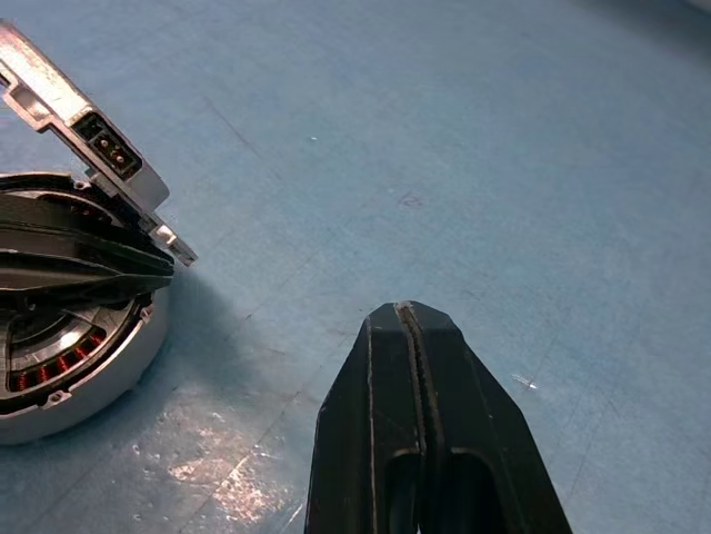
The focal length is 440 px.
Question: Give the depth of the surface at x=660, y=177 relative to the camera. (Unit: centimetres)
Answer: Roughly 27.8 cm

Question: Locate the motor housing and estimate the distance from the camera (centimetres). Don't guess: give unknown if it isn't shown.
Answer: x=78, y=383, 13.9 cm

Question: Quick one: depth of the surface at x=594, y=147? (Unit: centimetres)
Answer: Roughly 28.3 cm

